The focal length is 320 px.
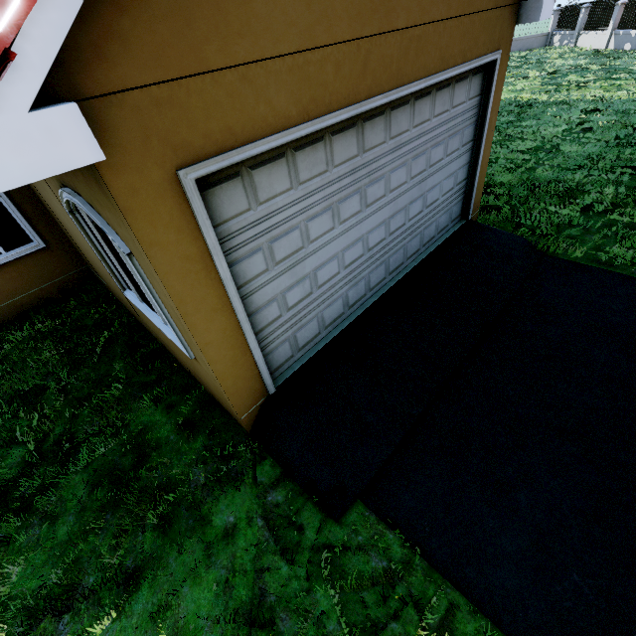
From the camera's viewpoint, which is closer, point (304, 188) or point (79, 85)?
point (79, 85)

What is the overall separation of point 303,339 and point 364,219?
170 cm

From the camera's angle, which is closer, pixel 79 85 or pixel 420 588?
pixel 79 85

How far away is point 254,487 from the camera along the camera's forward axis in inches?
134

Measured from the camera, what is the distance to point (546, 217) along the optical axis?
6.27 meters

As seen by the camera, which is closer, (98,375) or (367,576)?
(367,576)

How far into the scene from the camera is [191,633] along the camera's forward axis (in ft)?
8.56

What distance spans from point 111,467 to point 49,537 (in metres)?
0.77

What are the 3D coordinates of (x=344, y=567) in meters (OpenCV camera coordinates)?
(0.23, 2.21, 2.81)

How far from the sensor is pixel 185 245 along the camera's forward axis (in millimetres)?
2363

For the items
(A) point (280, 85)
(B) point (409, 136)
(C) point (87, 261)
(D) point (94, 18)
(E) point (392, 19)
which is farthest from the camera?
(C) point (87, 261)

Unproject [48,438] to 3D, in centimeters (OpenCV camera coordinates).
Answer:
(-360, 161, 424)

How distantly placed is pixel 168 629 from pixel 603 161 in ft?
39.2

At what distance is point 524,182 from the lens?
8.12 meters

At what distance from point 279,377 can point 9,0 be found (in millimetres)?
3439

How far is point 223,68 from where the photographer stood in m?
2.30

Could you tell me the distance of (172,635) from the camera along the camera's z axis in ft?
8.59

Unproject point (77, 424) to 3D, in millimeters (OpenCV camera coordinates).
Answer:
(-3301, 1463, 4355)

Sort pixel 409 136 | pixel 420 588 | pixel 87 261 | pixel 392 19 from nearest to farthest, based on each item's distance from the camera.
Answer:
pixel 420 588
pixel 392 19
pixel 409 136
pixel 87 261

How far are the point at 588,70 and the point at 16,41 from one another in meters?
25.1

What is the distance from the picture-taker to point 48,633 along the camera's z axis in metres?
2.74

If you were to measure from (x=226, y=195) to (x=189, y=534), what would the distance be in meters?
3.23

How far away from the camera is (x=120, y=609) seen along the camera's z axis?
2.79 meters
